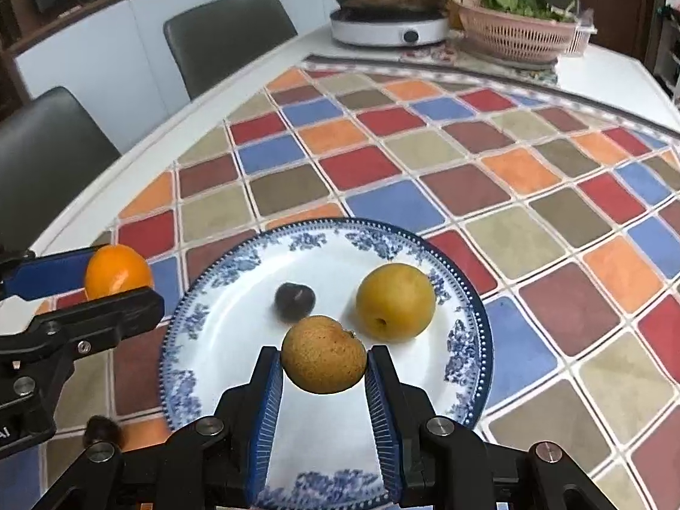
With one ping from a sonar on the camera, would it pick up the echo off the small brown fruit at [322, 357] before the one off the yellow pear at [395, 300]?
yes
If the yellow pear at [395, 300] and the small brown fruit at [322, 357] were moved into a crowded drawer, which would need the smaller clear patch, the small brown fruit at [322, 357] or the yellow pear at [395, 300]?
the small brown fruit
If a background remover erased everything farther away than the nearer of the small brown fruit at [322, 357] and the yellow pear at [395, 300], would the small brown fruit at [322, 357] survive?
yes
